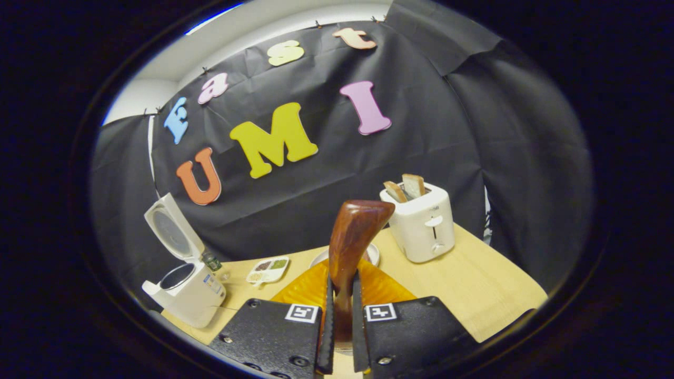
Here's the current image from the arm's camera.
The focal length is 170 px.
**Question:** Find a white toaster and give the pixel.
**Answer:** (424, 223)

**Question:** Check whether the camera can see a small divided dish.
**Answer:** yep

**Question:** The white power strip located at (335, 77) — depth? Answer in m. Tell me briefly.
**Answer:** There isn't a white power strip in this view.

